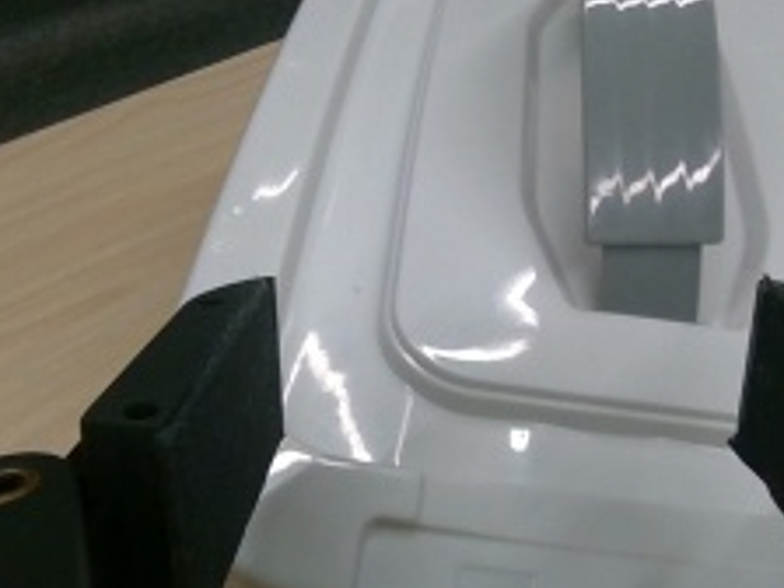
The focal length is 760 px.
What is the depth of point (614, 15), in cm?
14.7
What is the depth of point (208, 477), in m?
0.072
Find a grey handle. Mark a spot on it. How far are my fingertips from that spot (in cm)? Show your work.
Where the fingertips would meet: pixel (517, 337), depth ≈ 11.2 cm
Grey handle: pixel (649, 85), depth ≈ 14.2 cm
Forward = object depth - fingertip depth = 14.2 - 11.2 = 3.0 cm
Right of the fingertips ≈ 2.8 cm
Down from the fingertips ≈ -4.5 cm
Straight-line distance = √(forward² + right² + down²) = √(3.0² + 2.8² + (-4.5)²) = 6.1 cm
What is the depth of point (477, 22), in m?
0.197
